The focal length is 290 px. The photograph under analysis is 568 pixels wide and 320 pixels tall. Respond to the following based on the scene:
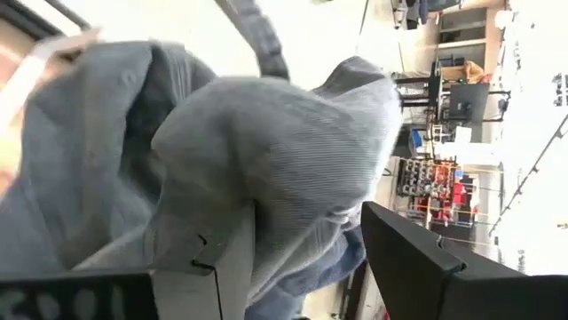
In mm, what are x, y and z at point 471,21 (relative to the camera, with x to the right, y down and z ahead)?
(2597, -1962, 3980)

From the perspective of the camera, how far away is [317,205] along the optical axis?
9.7 cm

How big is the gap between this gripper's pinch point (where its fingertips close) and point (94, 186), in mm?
140

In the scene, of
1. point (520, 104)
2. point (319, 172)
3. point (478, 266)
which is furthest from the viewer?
point (520, 104)

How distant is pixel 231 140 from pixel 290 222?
0.114ft

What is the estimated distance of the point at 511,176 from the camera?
3.424 m

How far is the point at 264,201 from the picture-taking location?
100 mm

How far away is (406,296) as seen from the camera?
74 millimetres

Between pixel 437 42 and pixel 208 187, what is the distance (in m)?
4.875

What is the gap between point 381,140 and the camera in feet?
0.318

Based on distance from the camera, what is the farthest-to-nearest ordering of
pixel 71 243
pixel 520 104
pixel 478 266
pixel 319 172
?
pixel 520 104
pixel 71 243
pixel 319 172
pixel 478 266

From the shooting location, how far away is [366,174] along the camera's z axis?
0.096 meters

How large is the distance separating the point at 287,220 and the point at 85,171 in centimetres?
14.3

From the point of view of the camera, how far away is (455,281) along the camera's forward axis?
0.056 metres

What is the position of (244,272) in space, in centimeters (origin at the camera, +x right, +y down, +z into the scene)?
(-1.2, 3.1, 8.1)

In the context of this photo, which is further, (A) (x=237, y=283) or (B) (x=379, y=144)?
(B) (x=379, y=144)

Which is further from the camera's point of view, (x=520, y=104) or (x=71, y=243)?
(x=520, y=104)

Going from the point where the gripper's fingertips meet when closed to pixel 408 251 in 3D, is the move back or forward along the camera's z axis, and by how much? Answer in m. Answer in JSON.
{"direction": "back", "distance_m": 0.038}

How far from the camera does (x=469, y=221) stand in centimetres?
333.8

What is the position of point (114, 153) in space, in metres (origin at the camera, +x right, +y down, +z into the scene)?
(-0.104, -0.005, 0.174)

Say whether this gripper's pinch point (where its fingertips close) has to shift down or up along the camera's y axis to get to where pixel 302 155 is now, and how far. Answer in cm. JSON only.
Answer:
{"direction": "up", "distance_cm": 2.1}

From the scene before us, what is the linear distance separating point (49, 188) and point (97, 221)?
0.035 metres

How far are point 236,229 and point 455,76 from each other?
4308 millimetres

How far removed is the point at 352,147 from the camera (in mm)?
95

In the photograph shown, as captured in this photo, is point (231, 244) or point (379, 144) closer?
point (231, 244)

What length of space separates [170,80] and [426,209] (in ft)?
12.508

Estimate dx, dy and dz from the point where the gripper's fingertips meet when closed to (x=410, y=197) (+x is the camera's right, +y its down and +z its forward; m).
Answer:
(1.536, 0.426, 3.460)
